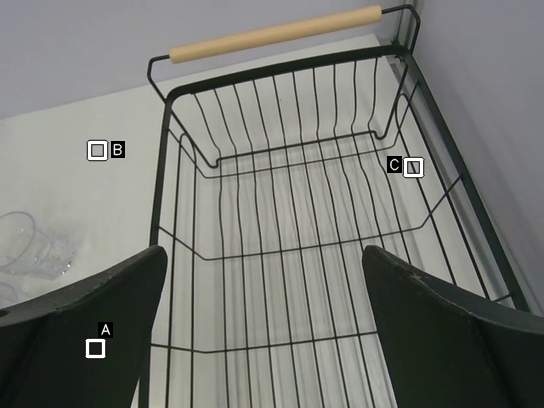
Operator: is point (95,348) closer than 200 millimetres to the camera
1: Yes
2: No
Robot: 1
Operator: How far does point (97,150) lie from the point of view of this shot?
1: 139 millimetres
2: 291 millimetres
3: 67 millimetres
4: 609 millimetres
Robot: 4
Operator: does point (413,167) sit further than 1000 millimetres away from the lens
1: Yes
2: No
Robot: 2
